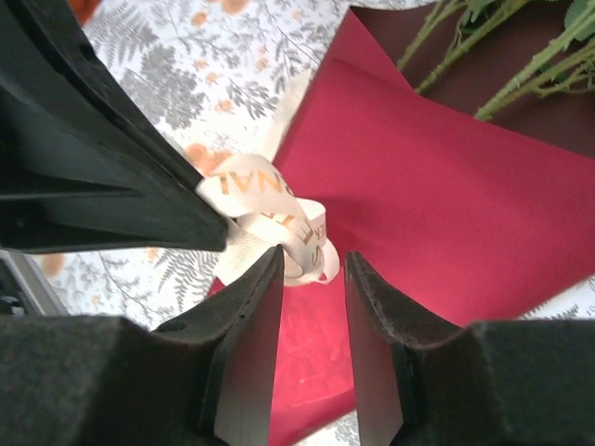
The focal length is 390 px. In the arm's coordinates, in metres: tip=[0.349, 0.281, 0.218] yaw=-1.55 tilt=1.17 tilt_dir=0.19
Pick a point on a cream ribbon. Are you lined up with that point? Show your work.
Cream ribbon: pixel (246, 189)
Spot straight below the gripper: (312, 257)
Error right in the picture ≈ -0.018 m
Error up in the picture ≈ 0.022 m
Picture right, in the arm's axes = (cos(yaw), sin(yaw)) = (cos(-1.55), sin(-1.55)) = (0.021, -1.000)
Picture up, in the arm's axes = (-sin(yaw), cos(yaw)) = (1.000, 0.021)
Move = error right * picture right + error up * picture up = -0.018 * (0.021, -1.000) + 0.022 * (1.000, 0.021) = (0.022, 0.018) m
New position = tip + move = (0.349, 0.281) + (0.022, 0.018) = (0.371, 0.299) m
Distance to move = sqrt(0.022^2 + 0.018^2) = 0.028 m
Lined up (within 0.02 m)? 0.028 >= 0.02, so no
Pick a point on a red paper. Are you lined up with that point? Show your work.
Red paper: pixel (483, 219)
Spot straight below the gripper: (312, 257)
Error right in the picture ≈ 0.069 m
Error up in the picture ≈ 0.047 m
Picture right, in the arm's axes = (cos(yaw), sin(yaw)) = (cos(-1.55), sin(-1.55)) = (0.021, -1.000)
Picture up, in the arm's axes = (-sin(yaw), cos(yaw)) = (1.000, 0.021)
Move = error right * picture right + error up * picture up = 0.069 * (0.021, -1.000) + 0.047 * (1.000, 0.021) = (0.048, -0.068) m
New position = tip + move = (0.349, 0.281) + (0.048, -0.068) = (0.397, 0.213) m
Distance to move = sqrt(0.048^2 + (-0.068)^2) = 0.083 m
Lined up (within 0.02 m)? 0.083 >= 0.02, so no
